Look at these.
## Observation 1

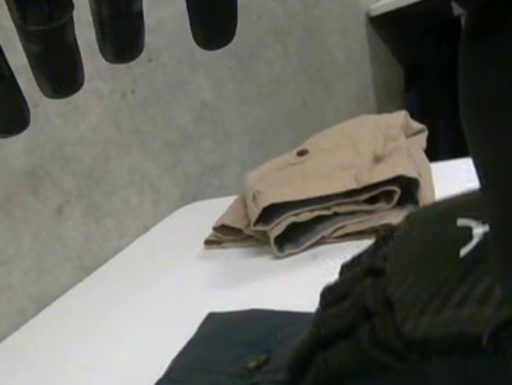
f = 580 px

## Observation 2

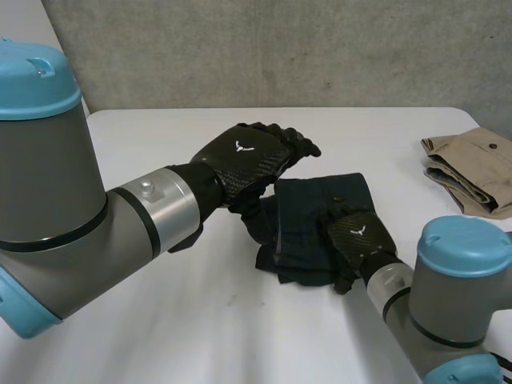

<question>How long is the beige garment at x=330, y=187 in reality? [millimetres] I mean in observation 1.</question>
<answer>246</answer>
